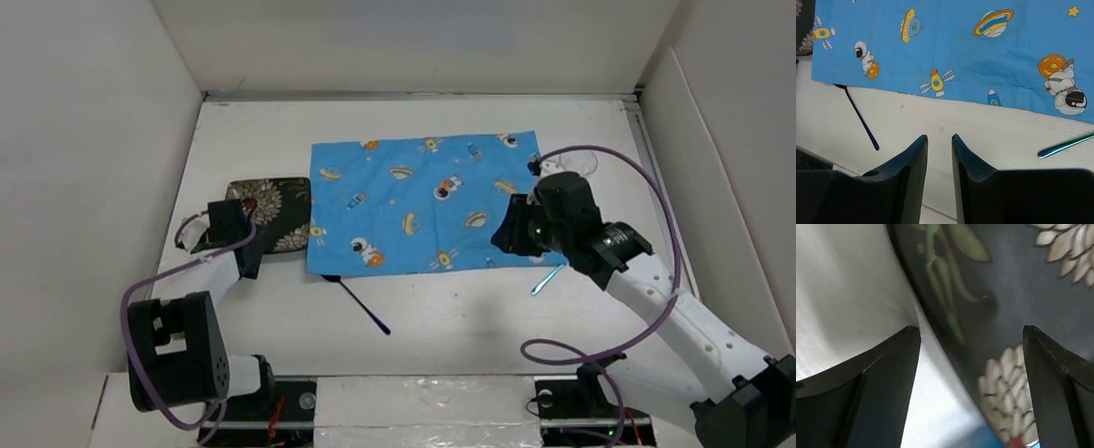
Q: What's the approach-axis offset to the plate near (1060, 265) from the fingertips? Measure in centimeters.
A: 3.9 cm
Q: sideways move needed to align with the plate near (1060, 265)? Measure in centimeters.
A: Right 5.2 cm
